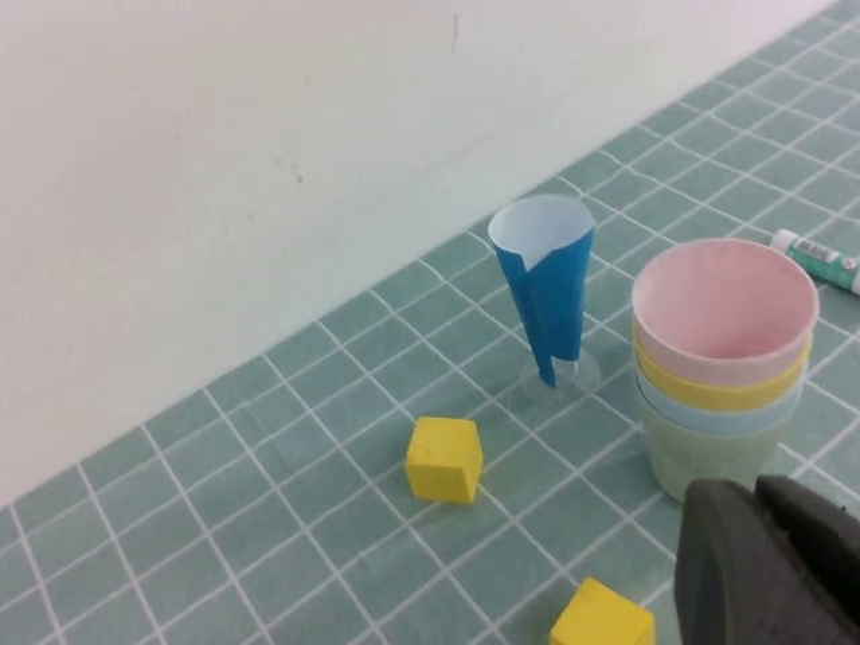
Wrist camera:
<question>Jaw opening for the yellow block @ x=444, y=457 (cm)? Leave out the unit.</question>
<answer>4.6</answer>
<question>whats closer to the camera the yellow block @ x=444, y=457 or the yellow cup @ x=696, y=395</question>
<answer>yellow cup</answer>
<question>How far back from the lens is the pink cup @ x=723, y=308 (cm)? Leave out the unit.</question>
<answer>40.1</answer>
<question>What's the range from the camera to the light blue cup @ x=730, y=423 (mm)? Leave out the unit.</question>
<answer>389</answer>
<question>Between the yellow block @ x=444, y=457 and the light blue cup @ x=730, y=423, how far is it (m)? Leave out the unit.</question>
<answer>0.162</answer>
